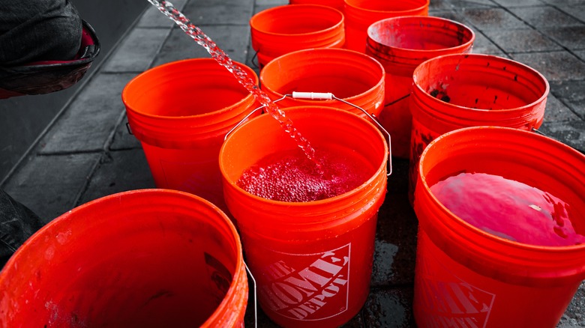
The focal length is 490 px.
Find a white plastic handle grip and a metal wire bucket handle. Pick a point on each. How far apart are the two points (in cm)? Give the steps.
White plastic handle grip: pixel (313, 95), depth ≈ 105.1 cm
Metal wire bucket handle: pixel (324, 97), depth ≈ 104.8 cm
Difference in the image plane ≈ 2.4 cm
Depth difference = 105.1 - 104.8 = 0.3 cm
Straight-line distance = sqrt(difference in the image plane^2 + depth difference^2) = sqrt(2.4^2 + 0.3^2) = 2.4 cm
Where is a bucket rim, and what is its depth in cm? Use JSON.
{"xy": [321, 201], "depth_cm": 80.7}
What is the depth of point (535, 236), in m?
0.921
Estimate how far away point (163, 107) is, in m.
1.330
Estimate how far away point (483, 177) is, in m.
0.999
